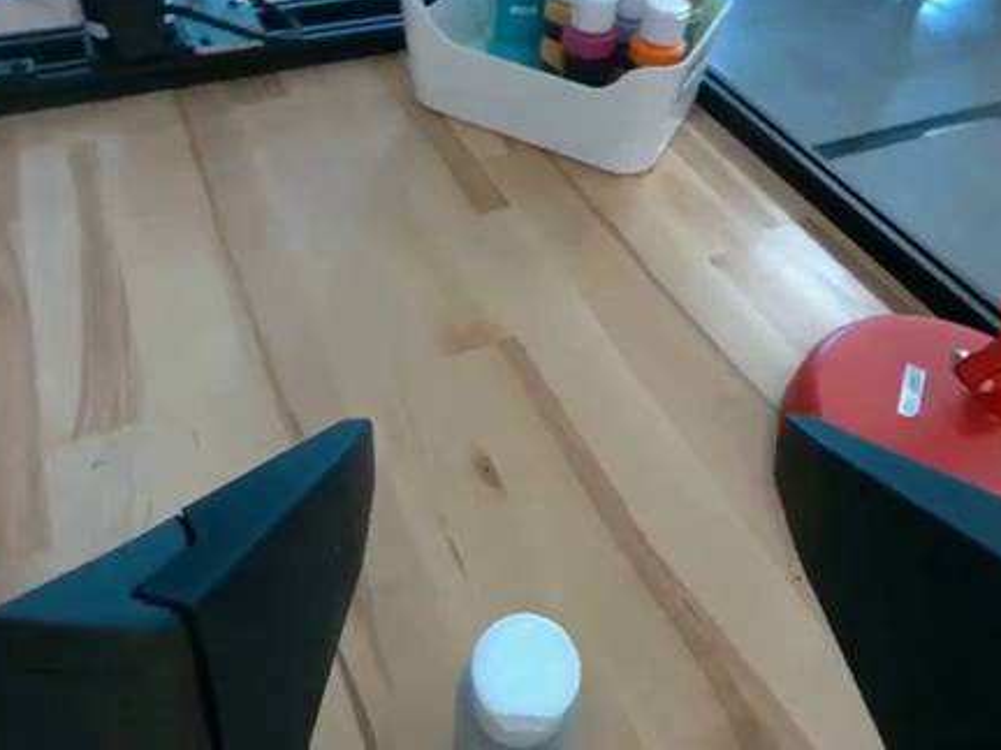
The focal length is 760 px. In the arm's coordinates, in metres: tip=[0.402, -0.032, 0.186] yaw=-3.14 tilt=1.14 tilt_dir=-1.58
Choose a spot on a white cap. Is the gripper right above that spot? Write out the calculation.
White cap: pixel (527, 674)
Going straight down, the gripper lands at: (557, 693)
Error right in the image ≈ -0.007 m
Error up in the image ≈ 0.004 m
Image right, in the arm's axes = (cos(yaw), sin(yaw)) = (cos(-3.14), sin(-3.14)) = (-1.000, -0.002)
Image up, in the arm's axes = (-sin(yaw), cos(yaw)) = (0.002, -1.000)
Move = error right * image right + error up * image up = -0.007 * (-1.000, -0.002) + 0.004 * (0.002, -1.000) = (0.007, -0.004) m
New position = tip + move = (0.402, -0.032) + (0.007, -0.004) = (0.409, -0.036) m
Distance to move = sqrt(0.007^2 + (-0.004)^2) = 0.008 m
Lined up (within 0.02 m)? 0.008 < 0.02, so yes
